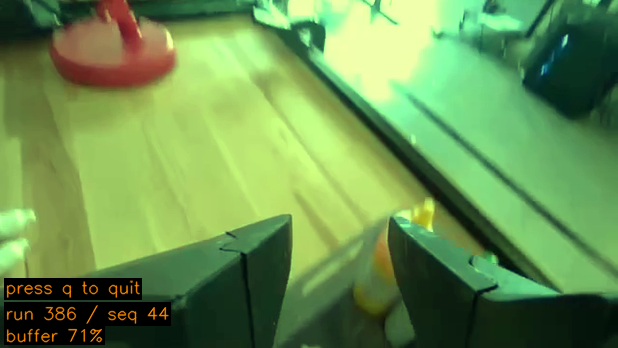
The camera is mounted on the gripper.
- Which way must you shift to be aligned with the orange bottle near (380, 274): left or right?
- Right.
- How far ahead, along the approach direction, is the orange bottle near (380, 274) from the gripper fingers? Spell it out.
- Eighty millimetres.
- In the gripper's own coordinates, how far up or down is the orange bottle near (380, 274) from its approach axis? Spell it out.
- Down by eighty-three millimetres.
